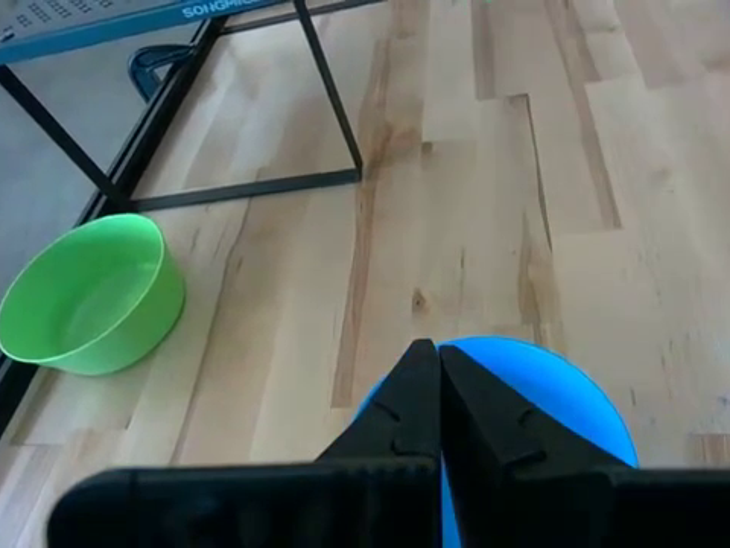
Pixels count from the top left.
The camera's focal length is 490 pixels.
Where would you grab the green bowl near (95, 297), its left or right side, to pull it in toward the middle of the image?
right
Rotate the picture 90 degrees clockwise: which edge, top or bottom, is the green bowl near (95, 297) now closer to?
top
